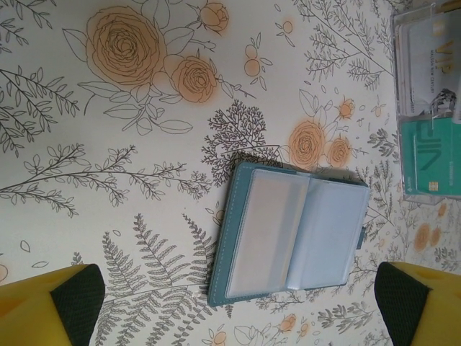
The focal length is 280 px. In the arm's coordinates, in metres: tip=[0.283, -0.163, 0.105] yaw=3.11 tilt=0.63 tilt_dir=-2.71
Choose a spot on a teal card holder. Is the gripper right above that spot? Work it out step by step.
Teal card holder: pixel (292, 234)
Spot straight below the gripper: (154, 208)
Offset right in the image ≈ 0.104 m
Offset up in the image ≈ -0.039 m
Image right, in the arm's axes = (cos(yaw), sin(yaw)) = (cos(3.11), sin(3.11)) = (-1.000, 0.032)
Image up, in the arm's axes = (-sin(yaw), cos(yaw)) = (-0.032, -1.000)
Move = offset right × image right + offset up × image up = 0.104 × (-1.000, 0.032) + (-0.039) × (-0.032, -1.000) = (-0.103, 0.042) m
New position = tip + move = (0.283, -0.163) + (-0.103, 0.042) = (0.180, -0.121) m
Length of the move = √((-0.103)² + 0.042²) = 0.111 m
Lined up (within 0.02 m)? 0.111 ≥ 0.02, so no
